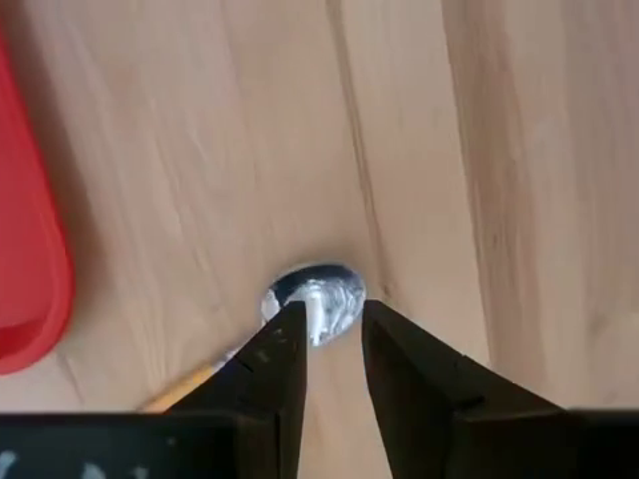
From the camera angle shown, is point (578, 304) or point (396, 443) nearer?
point (396, 443)

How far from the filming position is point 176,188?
225 millimetres

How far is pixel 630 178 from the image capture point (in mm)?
202

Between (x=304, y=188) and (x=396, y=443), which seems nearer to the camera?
(x=396, y=443)

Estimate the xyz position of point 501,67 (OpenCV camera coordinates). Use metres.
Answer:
(0.081, -0.077, 0.196)

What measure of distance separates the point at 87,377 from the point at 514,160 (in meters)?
0.271

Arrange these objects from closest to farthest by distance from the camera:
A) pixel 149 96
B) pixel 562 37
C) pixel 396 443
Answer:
pixel 396 443, pixel 562 37, pixel 149 96

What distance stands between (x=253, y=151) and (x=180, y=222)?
56 mm

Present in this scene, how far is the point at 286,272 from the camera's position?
0.230m

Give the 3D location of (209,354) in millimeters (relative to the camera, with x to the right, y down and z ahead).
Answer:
(-64, 67, 247)

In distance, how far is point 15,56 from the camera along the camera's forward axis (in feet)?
0.708

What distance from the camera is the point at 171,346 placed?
0.248 meters

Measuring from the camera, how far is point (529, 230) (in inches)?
8.35

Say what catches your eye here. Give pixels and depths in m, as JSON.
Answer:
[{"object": "spoon", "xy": [320, 296], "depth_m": 0.219}]

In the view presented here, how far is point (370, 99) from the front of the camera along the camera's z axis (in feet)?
0.671

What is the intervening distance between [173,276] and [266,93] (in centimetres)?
11.1

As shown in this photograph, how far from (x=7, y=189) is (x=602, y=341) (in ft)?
1.079

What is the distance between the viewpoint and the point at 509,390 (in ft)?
0.205
